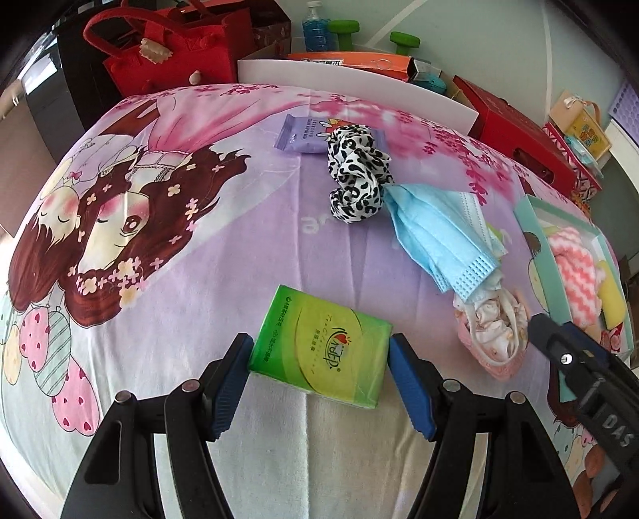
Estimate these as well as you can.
Operator: The point at (x=306, y=467): more than 0.22 meters from the lens or not? Return a boolean.
Robot: false
Operator: Camera-to-point at (x=256, y=329) range? Use a full sentence.
Robot: The distance from the camera to the point at (x=256, y=329) is 0.133 meters.
Operator: Distance from the point at (x=512, y=210) to the point at (x=256, y=329)? Use a full sentence.
Robot: The direct distance between the point at (x=256, y=329) and the point at (x=512, y=210) works out to 0.304 meters.
Operator: Answer this for the image: the point at (x=509, y=310) closer to the camera than the point at (x=167, y=123)? Return a boolean.
Robot: true
Operator: what is distance of the point at (x=173, y=328) to the camera
Tell me briefly.
Robot: The point at (x=173, y=328) is at a depth of 0.126 meters.
Operator: Find the depth of the point at (x=203, y=178). Use a full sentence.
Robot: The estimated depth of the point at (x=203, y=178) from the camera is 0.181 meters.
Operator: Looking at this photo, what's the depth of the point at (x=512, y=210)? Tell me briefly.
Robot: The depth of the point at (x=512, y=210) is 0.221 meters.
Operator: In the actual world, the point at (x=203, y=178) is how far from the point at (x=167, y=123)? Use a full sentence.
Robot: A string stretched from the point at (x=203, y=178) to the point at (x=167, y=123) would measure 0.145 meters.
